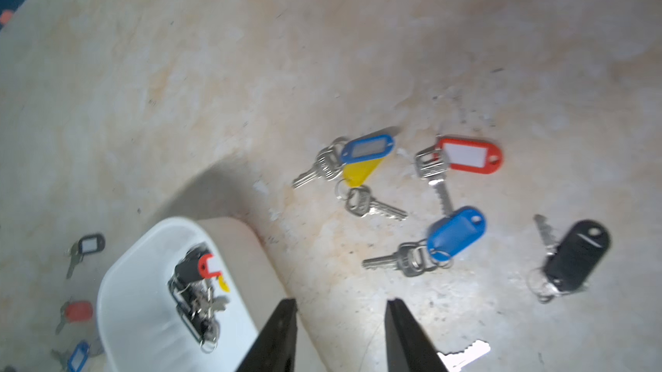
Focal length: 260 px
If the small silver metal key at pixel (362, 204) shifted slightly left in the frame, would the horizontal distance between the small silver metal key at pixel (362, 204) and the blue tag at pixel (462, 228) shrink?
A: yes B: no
B
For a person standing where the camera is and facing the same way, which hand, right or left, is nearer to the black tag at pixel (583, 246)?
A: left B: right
B
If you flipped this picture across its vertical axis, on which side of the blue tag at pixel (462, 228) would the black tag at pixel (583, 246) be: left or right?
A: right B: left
B
